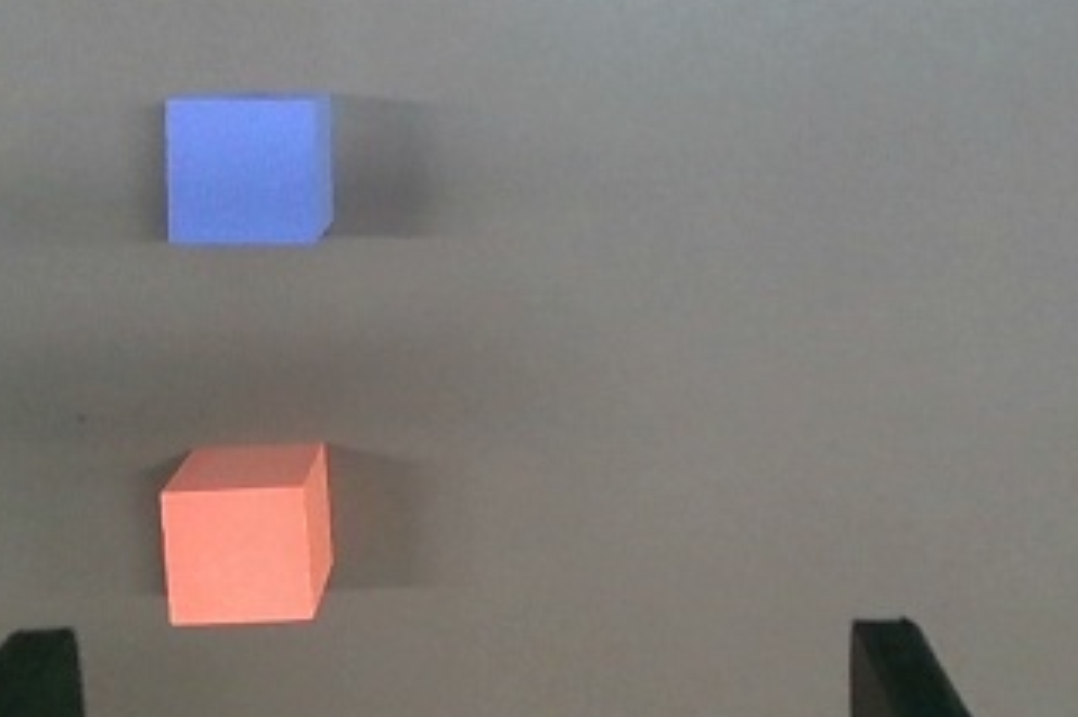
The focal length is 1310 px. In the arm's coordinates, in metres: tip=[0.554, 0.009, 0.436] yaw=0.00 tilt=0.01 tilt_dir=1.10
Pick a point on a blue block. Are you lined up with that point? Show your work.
Blue block: pixel (250, 159)
Where the gripper would land: (517, 202)
Offset right in the picture ≈ -0.106 m
Offset up in the picture ≈ 0.027 m
Picture right, in the arm's axes = (cos(yaw), sin(yaw)) = (cos(0.00), sin(0.00)) = (1.000, 0.000)
Picture up, in the arm's axes = (-sin(yaw), cos(yaw)) = (0.000, 1.000)
Move = offset right × picture right + offset up × picture up = -0.106 × (1.000, 0.000) + 0.027 × (0.000, 1.000) = (-0.106, 0.027) m
Goal = tip + move = (0.554, 0.009) + (-0.106, 0.027) = (0.448, 0.036) m
Distance to move = √((-0.106)² + 0.027²) = 0.109 m
Lined up (within 0.02 m)? 0.109 ≥ 0.02, so no
